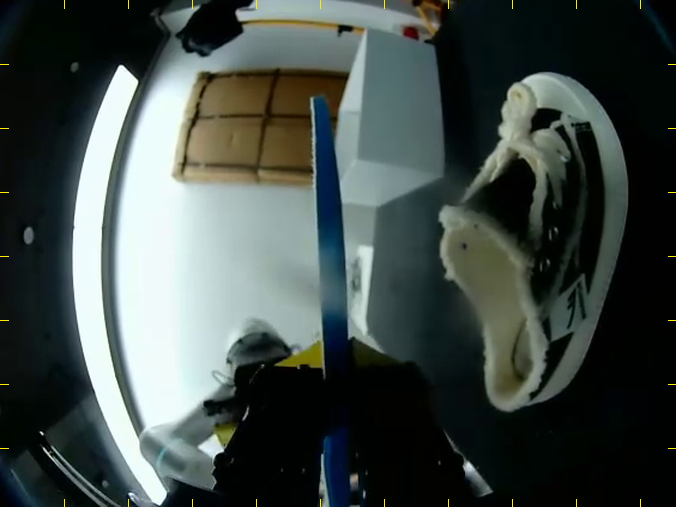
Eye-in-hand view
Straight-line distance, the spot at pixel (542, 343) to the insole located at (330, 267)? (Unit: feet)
0.4ft.
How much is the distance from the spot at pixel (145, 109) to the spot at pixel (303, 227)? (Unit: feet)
5.4ft.
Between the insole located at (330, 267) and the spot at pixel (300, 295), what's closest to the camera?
The insole located at (330, 267).
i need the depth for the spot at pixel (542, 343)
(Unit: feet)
0.3ft.
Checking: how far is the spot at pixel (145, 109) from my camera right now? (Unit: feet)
4.4ft.
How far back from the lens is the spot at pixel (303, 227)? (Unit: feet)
5.1ft.
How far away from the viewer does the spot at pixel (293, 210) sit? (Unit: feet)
5.0ft.
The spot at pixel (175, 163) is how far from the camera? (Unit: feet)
4.3ft.
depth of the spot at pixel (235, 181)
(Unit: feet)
4.7ft.
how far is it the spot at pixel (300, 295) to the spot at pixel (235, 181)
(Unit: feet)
2.7ft.
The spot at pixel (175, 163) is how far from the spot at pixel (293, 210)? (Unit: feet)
2.8ft.
